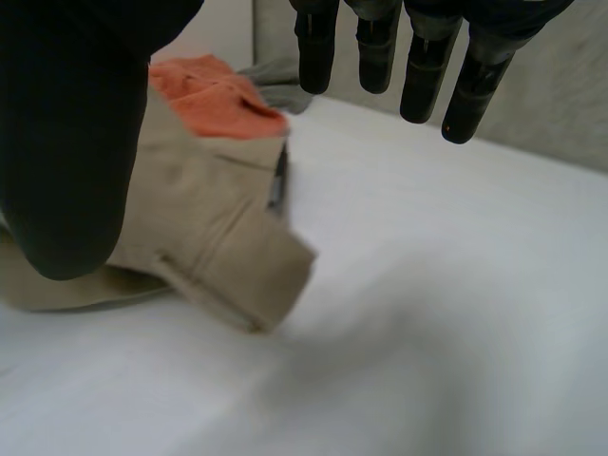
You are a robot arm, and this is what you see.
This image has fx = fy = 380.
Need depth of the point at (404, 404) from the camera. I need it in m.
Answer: 0.201 meters
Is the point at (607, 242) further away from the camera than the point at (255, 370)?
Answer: yes
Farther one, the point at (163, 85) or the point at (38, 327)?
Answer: the point at (163, 85)
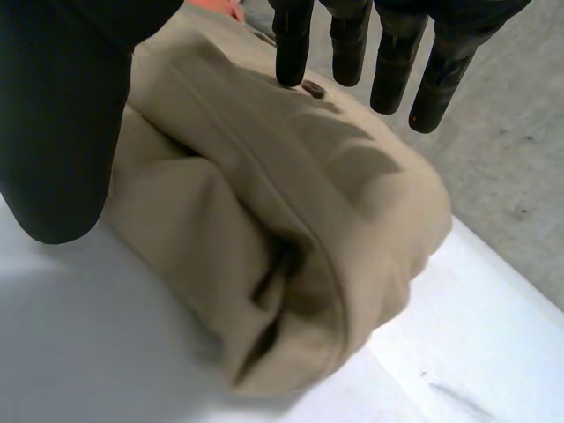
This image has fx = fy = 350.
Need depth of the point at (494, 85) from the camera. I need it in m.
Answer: 0.579 meters
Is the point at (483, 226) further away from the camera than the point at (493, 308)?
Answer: yes
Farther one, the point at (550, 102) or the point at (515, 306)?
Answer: the point at (550, 102)
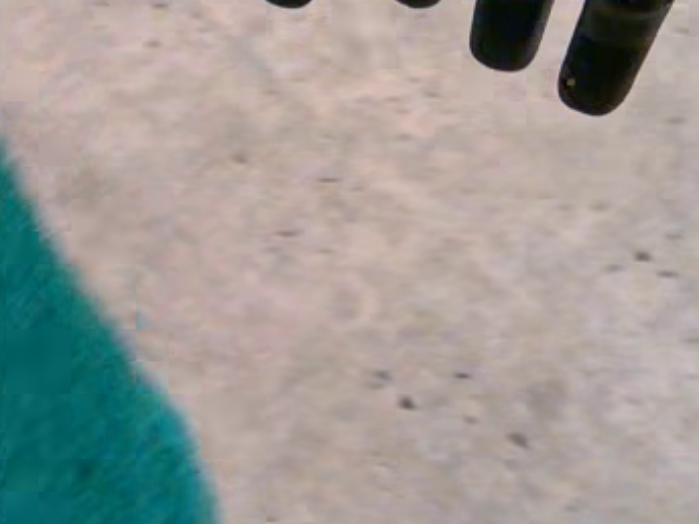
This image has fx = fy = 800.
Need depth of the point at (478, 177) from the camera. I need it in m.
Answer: 0.537 meters
